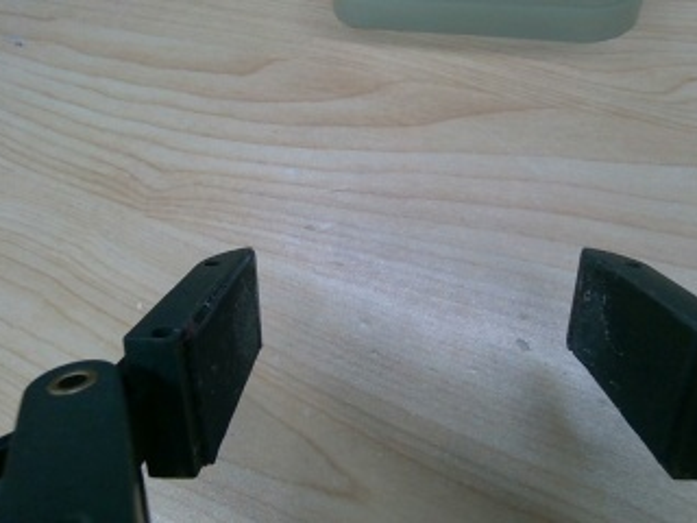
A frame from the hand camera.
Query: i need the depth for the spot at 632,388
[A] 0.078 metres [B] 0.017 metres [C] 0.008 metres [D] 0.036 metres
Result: A
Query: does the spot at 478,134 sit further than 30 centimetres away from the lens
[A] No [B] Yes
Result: A
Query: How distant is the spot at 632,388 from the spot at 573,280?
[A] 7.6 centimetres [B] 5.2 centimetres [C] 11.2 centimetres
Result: B
